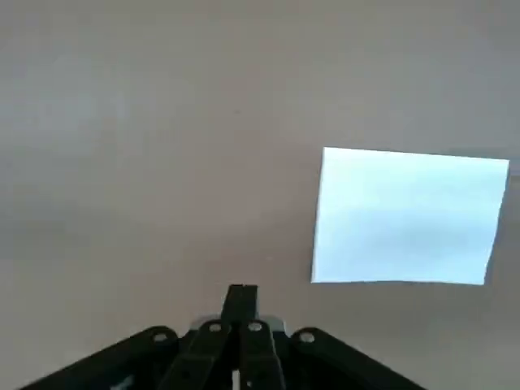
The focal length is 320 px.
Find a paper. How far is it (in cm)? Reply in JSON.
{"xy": [409, 217], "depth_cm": 49.3}
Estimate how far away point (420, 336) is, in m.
0.54
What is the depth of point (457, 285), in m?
0.53
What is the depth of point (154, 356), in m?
0.10
